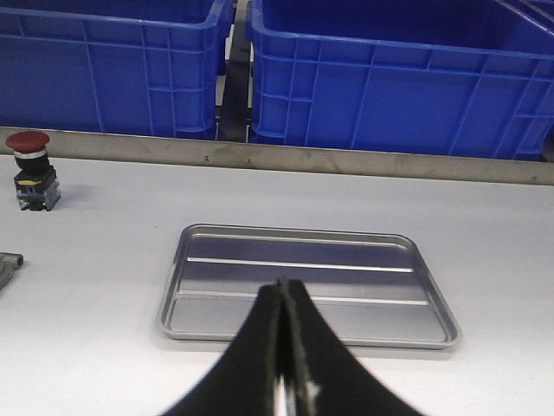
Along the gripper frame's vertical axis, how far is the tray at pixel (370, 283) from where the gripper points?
down by 14.0 centimetres
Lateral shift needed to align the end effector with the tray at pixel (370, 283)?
right by 8.3 centimetres
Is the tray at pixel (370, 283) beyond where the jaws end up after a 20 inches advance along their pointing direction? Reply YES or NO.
NO
